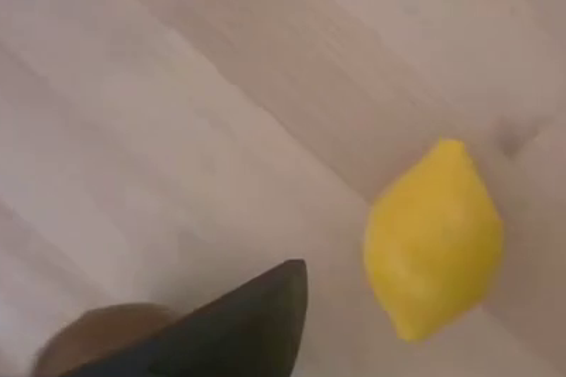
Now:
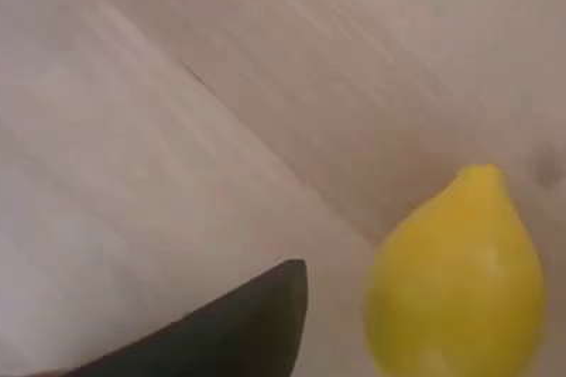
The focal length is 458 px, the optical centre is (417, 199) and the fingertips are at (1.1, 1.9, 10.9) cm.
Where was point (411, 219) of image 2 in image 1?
[397, 183]
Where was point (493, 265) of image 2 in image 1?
[461, 220]
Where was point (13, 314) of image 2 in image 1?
[104, 267]
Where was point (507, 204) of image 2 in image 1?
[471, 170]
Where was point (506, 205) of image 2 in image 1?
[470, 171]
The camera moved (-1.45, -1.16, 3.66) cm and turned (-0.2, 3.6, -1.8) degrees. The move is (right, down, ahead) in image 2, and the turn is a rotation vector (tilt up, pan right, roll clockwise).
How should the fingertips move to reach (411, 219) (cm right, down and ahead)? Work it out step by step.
In image 1: (397, 183)
Lens distortion: small
Without the rotation = (397, 183) rotated by (0.2, -3.6, 1.8) degrees = (369, 180)
Shift in x = 369 - 411 = -42 px
Pixels from centre = 369 - 417 = -48 px
Depth = (focal length * move right - pixels from centre * move ahead) / shift = (458 * (-1.45) - (-48) * 3.66) / (-42) = (-664.1 - (-175.68)) / (-42) = -488.42 / (-42) = 11.6 cm
Right of the camera = (x - centre x) * depth / focal length = (411 - 417) * 11.6 / 458 = -0.2 cm
Down from the camera = (y - centre y) * depth / focal length = (219 - 199) * 11.6 / 458 = 0.5 cm
From the fingertips = (right, down, depth) - fingertips = (-0.2, 0.5, 11.6) - (1.1, 1.9, 10.9) = (-1.3, -1.4, 0.7) cm
Is that point where the fingertips would close? maybe
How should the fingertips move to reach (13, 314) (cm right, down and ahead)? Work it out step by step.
In image 1: (104, 267)
Lens distortion: small
Without the rotation = (104, 267) rotated by (0.2, -3.6, 1.8) degrees = (58, 258)
Shift in y = 258 - 314 = -56 px
Pixels from centre = 258 - 199 = 59 px
Depth = (focal length * move down - pixels from centre * move ahead) / shift = (458 * (-1.16) - 59 * 3.66) / (-56) = (-531.28 - 215.94) / (-56) = -747.22 / (-56) = 13.3 cm
Right of the camera: about -11.9 cm
Down from the camera: about 3.4 cm
From the fingertips = (right, down, depth) - fingertips = (-11.9, 3.4, 13.3) - (1.1, 1.9, 10.9) = (-13.0, 1.5, 2.4) cm
Is that point where the fingertips would close? no
